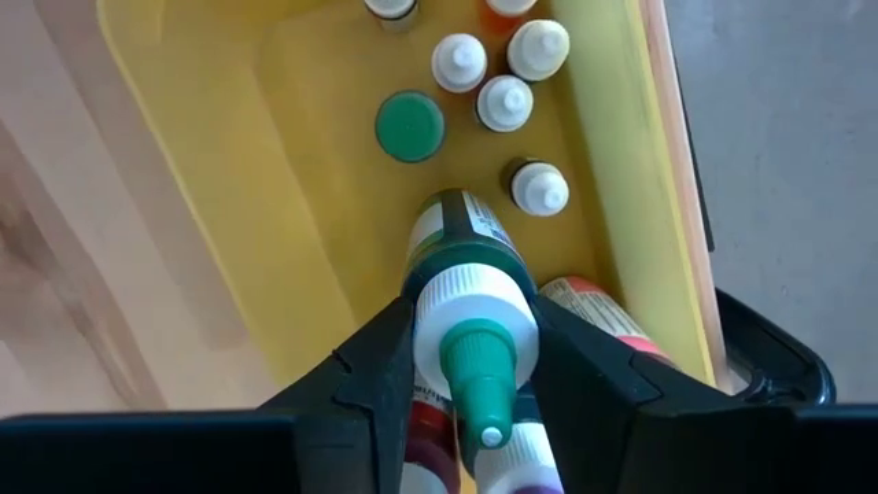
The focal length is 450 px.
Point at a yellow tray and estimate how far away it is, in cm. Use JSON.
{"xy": [264, 76], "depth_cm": 17.3}
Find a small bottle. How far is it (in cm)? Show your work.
Position in the image: (504, 103)
Opposite edges: (484, 124), (525, 84)
Size in pixels = √((525 - 484)² + (124 - 84)²) = 57 px
Real size ≈ 1.8 cm
Distance = focal length × real size / size in pixels = 450 × 1.8 / 57 = 14.2 cm
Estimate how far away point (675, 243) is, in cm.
12.3
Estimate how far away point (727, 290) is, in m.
1.092
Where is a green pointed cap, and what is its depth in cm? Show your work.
Position in the image: (476, 349)
Opposite edges: (450, 384), (515, 384)
Size in pixels = 515 - 450 = 65 px
Real size ≈ 1.2 cm
Distance = focal length × real size / size in pixels = 450 × 1.2 / 65 = 8.3 cm
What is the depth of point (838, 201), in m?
1.039
